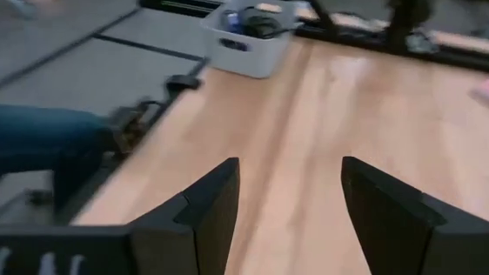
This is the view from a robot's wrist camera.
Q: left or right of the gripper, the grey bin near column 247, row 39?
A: Left.
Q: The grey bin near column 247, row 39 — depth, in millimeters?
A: 463 millimetres.
